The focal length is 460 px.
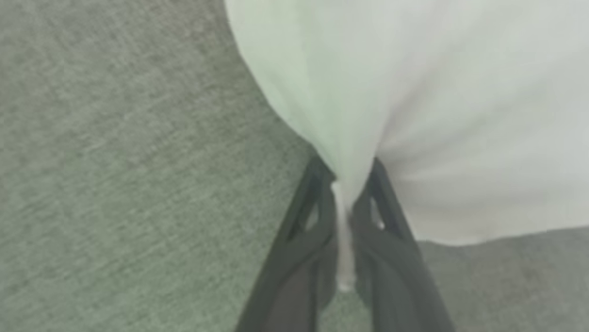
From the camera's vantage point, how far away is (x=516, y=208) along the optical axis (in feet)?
0.32

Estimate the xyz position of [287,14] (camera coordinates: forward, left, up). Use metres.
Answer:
(0.087, 0.001, 0.029)

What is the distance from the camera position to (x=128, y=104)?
0.09m

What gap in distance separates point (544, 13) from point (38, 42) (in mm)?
99

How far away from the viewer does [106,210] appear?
0.332 feet

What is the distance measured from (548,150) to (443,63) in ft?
0.10

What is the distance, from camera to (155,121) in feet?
0.31

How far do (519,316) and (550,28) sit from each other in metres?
0.07

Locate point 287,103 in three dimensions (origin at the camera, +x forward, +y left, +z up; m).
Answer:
(0.091, 0.001, 0.012)

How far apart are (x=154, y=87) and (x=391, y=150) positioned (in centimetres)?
4.8

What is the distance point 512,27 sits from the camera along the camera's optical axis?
0.09m

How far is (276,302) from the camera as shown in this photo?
0.07 m

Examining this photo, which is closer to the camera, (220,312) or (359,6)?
(359,6)

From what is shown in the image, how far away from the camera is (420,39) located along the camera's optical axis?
0.09 metres

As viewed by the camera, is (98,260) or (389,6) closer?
(389,6)

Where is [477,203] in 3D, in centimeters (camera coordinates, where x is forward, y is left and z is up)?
(9.8, -4.0, -0.8)

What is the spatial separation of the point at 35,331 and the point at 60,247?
0.02 metres

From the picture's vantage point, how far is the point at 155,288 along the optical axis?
10.5cm

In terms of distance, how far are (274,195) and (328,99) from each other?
2.3 cm

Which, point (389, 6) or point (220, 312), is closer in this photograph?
point (389, 6)

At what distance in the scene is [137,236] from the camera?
10.2 cm
